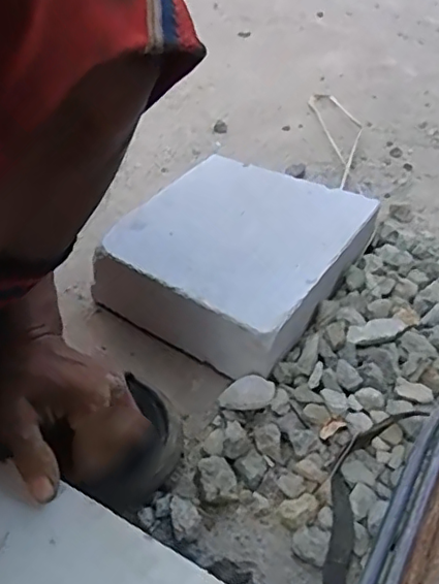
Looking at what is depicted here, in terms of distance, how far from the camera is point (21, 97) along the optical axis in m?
0.175

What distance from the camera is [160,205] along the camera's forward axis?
0.598 metres

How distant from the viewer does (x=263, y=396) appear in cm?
51.5

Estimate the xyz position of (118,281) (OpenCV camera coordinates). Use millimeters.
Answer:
(-95, -11, 565)

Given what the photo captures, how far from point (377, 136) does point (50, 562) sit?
2.620 ft

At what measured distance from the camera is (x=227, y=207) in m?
0.614

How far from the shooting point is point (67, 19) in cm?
15.9

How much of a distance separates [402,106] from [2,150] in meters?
0.960

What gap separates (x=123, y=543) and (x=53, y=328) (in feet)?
0.509

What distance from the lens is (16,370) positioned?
15.49 inches

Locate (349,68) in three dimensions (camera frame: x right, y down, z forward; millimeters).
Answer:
(237, -409, 1067)

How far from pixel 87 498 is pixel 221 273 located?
0.232 meters

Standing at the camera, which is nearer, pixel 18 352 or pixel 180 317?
pixel 18 352

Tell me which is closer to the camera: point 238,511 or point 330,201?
point 238,511

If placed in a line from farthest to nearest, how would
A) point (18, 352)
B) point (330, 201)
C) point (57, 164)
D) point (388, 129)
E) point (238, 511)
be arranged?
point (388, 129) → point (330, 201) → point (238, 511) → point (18, 352) → point (57, 164)

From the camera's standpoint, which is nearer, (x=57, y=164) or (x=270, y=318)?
(x=57, y=164)

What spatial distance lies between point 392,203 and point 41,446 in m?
0.557

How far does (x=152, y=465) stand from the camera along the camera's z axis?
459mm

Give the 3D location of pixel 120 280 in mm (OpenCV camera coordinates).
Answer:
(-92, -12, 561)

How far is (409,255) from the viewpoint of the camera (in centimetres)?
65.7

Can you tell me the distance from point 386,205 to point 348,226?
7.84 inches

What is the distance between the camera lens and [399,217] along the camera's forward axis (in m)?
0.762

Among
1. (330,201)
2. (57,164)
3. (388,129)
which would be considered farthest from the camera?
(388,129)
